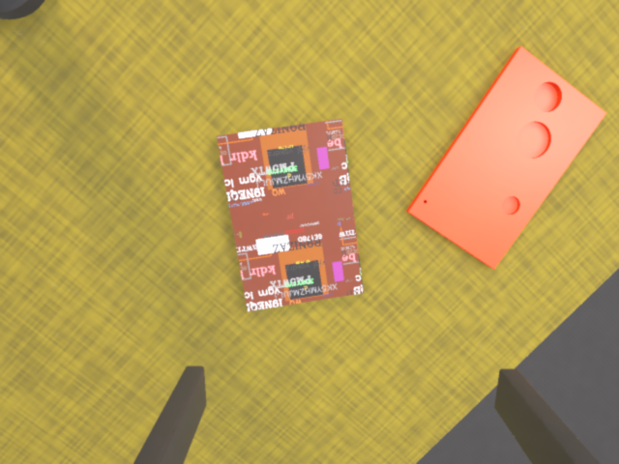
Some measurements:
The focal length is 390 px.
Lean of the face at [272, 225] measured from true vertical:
90 deg
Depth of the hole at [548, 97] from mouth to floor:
0.007 m
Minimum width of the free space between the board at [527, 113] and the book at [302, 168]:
0.060 m
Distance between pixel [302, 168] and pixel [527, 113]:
0.247 m
